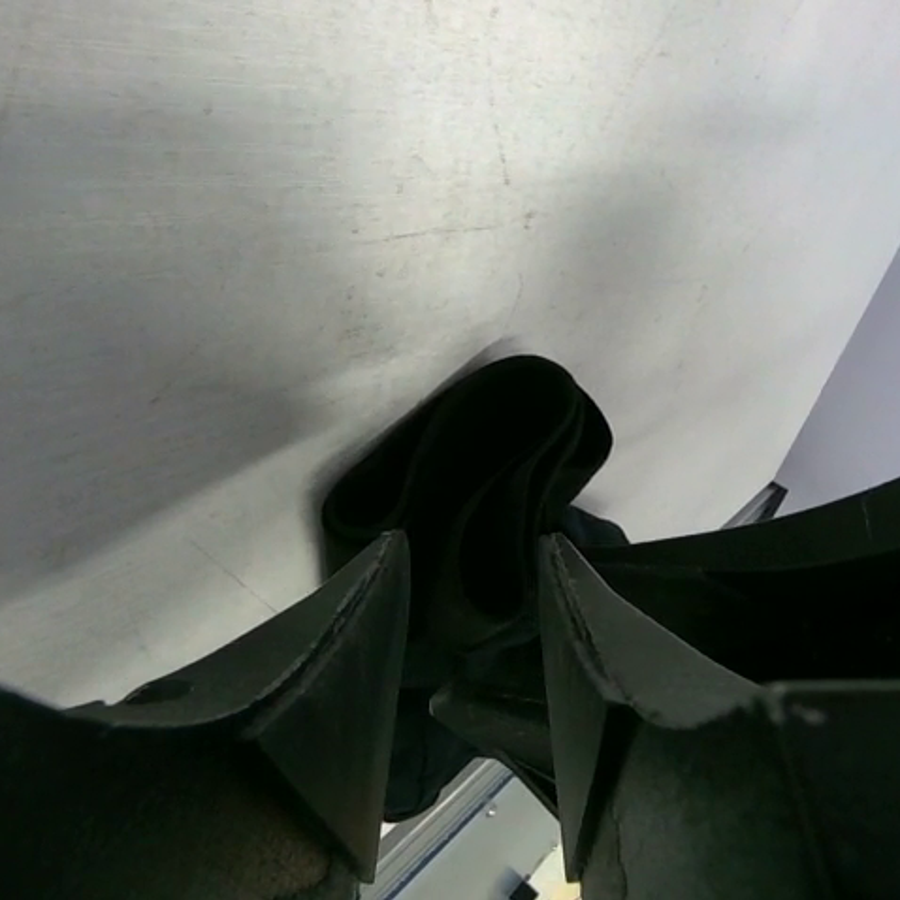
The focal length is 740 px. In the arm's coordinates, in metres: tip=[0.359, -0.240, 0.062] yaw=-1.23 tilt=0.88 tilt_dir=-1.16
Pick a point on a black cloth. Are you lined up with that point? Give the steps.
Black cloth: pixel (481, 471)
Spot straight below the gripper: (325, 437)
Offset right in the image ≈ 0.033 m
Offset up in the image ≈ -0.028 m
Image right, in the arm's axes = (cos(yaw), sin(yaw)) = (cos(-1.23), sin(-1.23)) = (0.334, -0.942)
Image up, in the arm's axes = (-sin(yaw), cos(yaw)) = (0.942, 0.334)
Move = offset right × image right + offset up × image up = 0.033 × (0.334, -0.942) + (-0.028) × (0.942, 0.334) = (-0.015, -0.040) m
Target = tip + move = (0.359, -0.240) + (-0.015, -0.040) = (0.344, -0.280) m
Distance to move = √((-0.015)² + (-0.040)²) = 0.043 m
Lined up (within 0.02 m)? 0.043 ≥ 0.02, so no
